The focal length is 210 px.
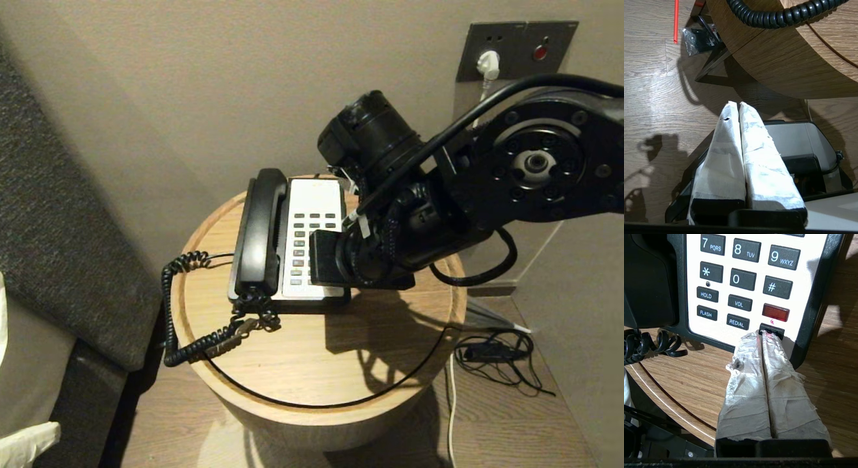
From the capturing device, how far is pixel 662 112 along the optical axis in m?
0.72

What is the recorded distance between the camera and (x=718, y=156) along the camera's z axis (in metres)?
0.09

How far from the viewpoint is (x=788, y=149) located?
597 millimetres

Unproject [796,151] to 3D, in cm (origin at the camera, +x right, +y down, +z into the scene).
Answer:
(15.3, 9.6, 60.8)

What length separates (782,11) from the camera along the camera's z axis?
198mm

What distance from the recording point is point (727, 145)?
9.2cm

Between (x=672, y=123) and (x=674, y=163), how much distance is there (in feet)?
0.47

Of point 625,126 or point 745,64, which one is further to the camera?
point 625,126

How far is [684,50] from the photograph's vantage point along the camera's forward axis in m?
0.74

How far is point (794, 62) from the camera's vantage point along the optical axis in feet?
0.83

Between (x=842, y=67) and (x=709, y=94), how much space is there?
0.60 metres

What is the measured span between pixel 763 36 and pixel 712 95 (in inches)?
21.71

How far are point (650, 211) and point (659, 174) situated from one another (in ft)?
0.43

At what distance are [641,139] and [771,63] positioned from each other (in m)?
0.57

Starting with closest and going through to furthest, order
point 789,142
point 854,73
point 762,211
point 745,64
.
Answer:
point 762,211, point 854,73, point 745,64, point 789,142

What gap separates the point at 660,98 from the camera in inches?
28.08

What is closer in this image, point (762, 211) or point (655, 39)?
point (762, 211)

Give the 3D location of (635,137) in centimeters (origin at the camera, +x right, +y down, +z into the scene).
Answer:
(-35.8, 6.9, 68.3)

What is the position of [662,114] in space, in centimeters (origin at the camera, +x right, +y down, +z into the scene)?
(-27.6, -1.0, 71.6)

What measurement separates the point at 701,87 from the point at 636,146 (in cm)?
30.7

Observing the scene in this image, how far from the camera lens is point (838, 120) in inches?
39.67

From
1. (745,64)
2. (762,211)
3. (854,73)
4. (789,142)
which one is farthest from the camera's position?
(789,142)

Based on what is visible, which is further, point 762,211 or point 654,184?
point 654,184
